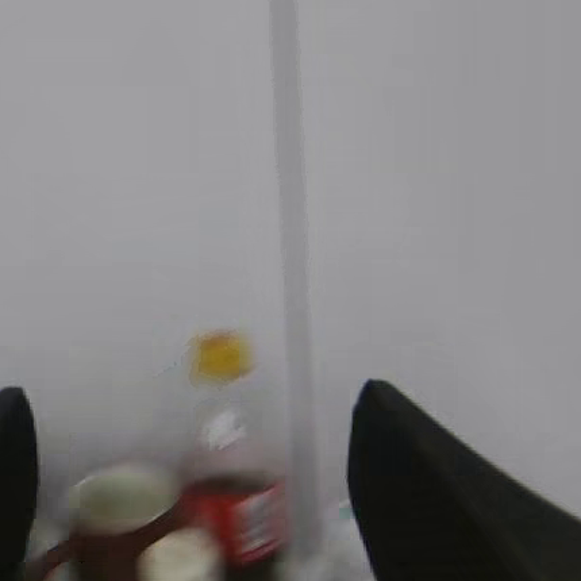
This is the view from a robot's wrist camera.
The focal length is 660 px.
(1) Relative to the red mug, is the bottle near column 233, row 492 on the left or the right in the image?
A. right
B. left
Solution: A
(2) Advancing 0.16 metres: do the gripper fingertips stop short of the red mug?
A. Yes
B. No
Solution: A
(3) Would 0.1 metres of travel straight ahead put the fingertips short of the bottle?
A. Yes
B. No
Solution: A
